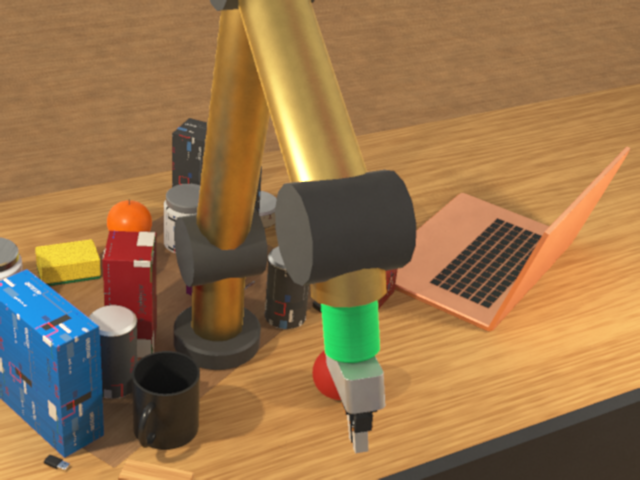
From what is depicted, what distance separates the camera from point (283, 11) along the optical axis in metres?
1.111

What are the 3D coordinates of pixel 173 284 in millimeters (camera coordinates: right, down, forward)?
(-240, 73, 1735)

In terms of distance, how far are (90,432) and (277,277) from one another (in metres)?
0.368

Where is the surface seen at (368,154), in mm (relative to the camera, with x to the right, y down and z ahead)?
(99, -174, 2155)

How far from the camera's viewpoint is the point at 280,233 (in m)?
1.060

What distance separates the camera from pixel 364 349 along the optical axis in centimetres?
106.4

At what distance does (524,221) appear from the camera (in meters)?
1.965

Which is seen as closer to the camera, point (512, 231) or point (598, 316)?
point (598, 316)

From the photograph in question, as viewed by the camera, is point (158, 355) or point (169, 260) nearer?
point (158, 355)

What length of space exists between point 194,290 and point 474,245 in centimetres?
57.3

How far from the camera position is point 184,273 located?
1515mm

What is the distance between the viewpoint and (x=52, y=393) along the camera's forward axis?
4.431 feet

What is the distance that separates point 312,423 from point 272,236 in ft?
1.552

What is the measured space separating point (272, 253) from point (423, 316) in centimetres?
28.1

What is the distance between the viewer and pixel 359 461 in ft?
4.719

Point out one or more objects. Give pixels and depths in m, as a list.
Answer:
- laptop (490, 254): 1.863 m

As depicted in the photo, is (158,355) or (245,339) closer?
(158,355)

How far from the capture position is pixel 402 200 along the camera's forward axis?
1.017 metres
